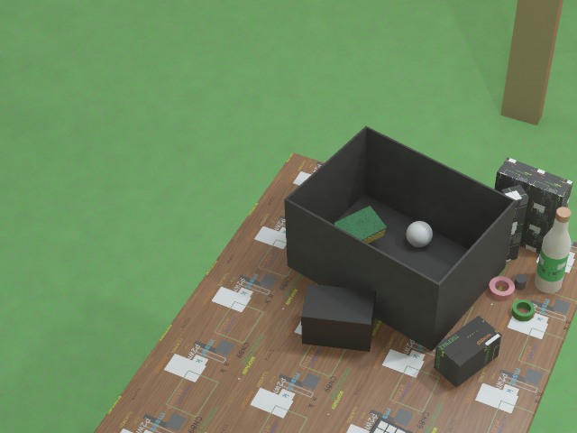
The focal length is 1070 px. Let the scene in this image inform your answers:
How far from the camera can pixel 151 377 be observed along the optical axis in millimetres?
2274

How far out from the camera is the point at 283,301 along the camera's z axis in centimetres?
240.7

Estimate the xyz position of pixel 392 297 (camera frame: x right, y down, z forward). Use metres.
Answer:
(0.221, 0.171, 2.273)

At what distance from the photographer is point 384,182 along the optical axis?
255.1cm

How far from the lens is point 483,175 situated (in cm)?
392.9

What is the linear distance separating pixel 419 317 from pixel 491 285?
0.778 feet

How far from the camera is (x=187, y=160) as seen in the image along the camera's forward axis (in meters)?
4.035

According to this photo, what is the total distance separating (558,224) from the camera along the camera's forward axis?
226.4 cm

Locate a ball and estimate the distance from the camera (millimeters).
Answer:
[419, 234], 2460 millimeters

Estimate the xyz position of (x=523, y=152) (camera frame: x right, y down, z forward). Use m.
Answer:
(0.879, -0.241, 4.010)

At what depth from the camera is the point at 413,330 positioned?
7.538 ft

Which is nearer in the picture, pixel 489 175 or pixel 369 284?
pixel 369 284

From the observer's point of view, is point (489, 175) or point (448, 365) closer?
point (448, 365)

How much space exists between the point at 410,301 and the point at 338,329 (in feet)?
0.537

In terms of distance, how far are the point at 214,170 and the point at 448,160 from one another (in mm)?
875

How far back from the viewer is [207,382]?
2.262 meters

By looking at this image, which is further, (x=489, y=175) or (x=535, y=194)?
(x=489, y=175)

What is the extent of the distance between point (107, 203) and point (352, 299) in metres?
1.806
